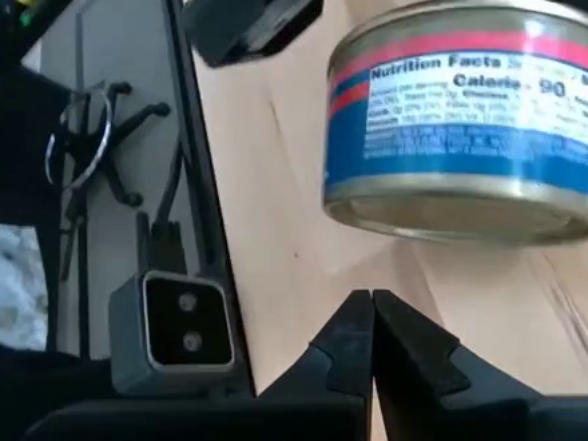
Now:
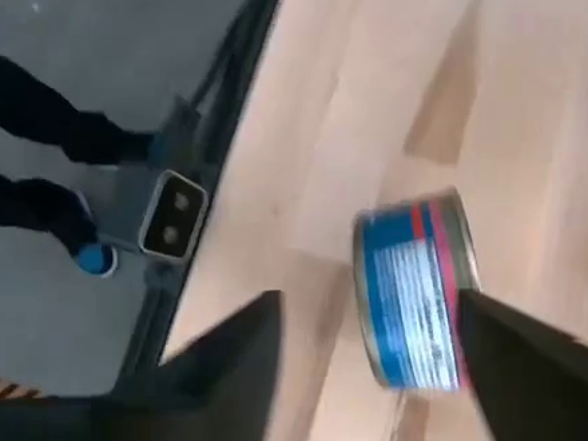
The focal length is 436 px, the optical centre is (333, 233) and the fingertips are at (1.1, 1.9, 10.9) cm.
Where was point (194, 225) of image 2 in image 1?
[226, 323]
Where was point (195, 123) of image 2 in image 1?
[175, 232]
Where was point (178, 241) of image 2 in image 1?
[205, 344]
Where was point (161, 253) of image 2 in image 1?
[190, 364]
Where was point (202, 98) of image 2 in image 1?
[170, 207]
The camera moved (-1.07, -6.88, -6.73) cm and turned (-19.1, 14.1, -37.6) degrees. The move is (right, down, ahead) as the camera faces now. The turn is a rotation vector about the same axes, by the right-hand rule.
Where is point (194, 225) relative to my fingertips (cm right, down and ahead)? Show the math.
In image 1: (226, 323)
Lens distortion: small
With the camera's turn undone = (226, 323) rotated by (19.1, -14.1, 37.6) degrees = (118, 55)
Shift in y = 55 - 225 = -170 px
Pixels from centre = 55 - 233 = -178 px
Depth = (focal length × move down - pixels from centre × move ahead) / shift = (436 × (-6.88) - (-178) × (-6.73)) / (-170) = (-2999.68 - 1197.94) / (-170) = -4197.62 / (-170) = 24.7 cm
Right of the camera = (x - centre x) × depth / focal length = (194 - 333) × 24.7 / 436 = -7.9 cm
Down from the camera = (y - centre y) × depth / focal length = (225 - 233) × 24.7 / 436 = -0.5 cm
From the fingertips = (right, down, depth) - fingertips = (-7.9, -0.5, 24.7) - (1.1, 1.9, 10.9) = (-9.0, -2.4, 13.8) cm
Between the fingers? no
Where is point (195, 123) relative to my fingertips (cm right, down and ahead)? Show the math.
In image 1: (175, 232)
Lens distortion: small
With the camera's turn undone = (175, 232) rotated by (19.1, -14.1, 37.6) degrees = (118, -83)
Shift in y = -83 - 123 = -206 px
Pixels from centre = -83 - 233 = -316 px
Depth = (focal length × move down - pixels from centre × move ahead) / shift = (436 × (-6.88) - (-316) × (-6.73)) / (-206) = (-2999.68 - 2126.68) / (-206) = -5126.36 / (-206) = 24.9 cm
Right of the camera = (x - centre x) × depth / focal length = (195 - 333) × 24.9 / 436 = -7.9 cm
Down from the camera = (y - centre y) × depth / focal length = (123 - 233) × 24.9 / 436 = -6.3 cm
From the fingertips = (right, down, depth) - fingertips = (-7.9, -6.3, 24.9) - (1.1, 1.9, 10.9) = (-9.0, -8.2, 14.0) cm
Between the fingers? no
